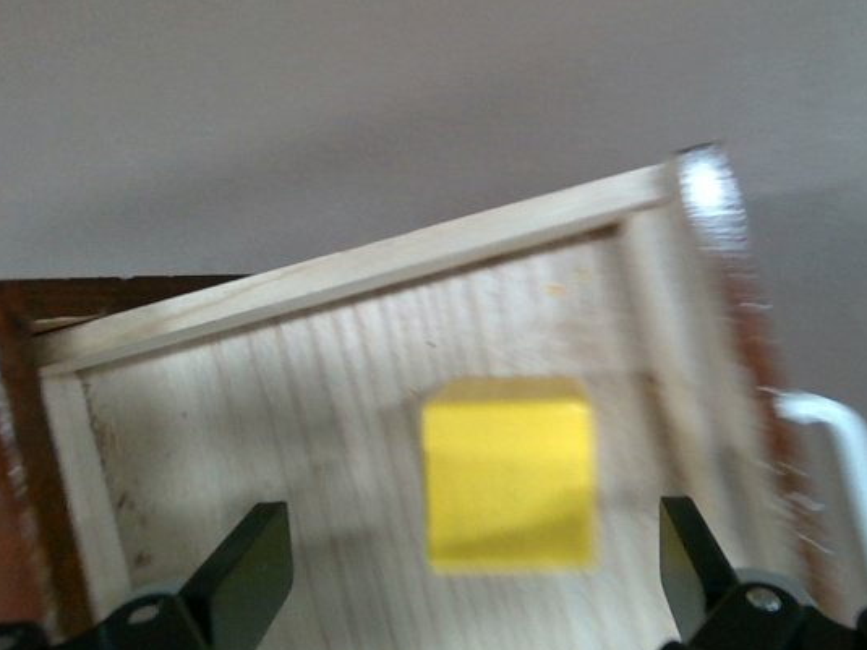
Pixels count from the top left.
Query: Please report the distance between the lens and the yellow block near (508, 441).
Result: 19.2 centimetres
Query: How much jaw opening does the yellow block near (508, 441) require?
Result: 5.2 centimetres
